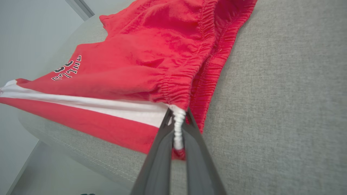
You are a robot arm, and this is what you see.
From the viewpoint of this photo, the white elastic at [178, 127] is 7.8 cm away.
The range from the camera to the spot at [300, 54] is 11.3 cm.
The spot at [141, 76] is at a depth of 11.8 cm.
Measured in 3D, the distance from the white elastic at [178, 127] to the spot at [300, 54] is 12.6 cm.
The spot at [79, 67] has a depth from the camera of 21.3 cm.
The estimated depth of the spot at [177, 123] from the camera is 7.9 cm.
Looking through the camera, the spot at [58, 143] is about 21.5 cm away.
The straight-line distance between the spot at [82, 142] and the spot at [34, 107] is 7.6 cm.
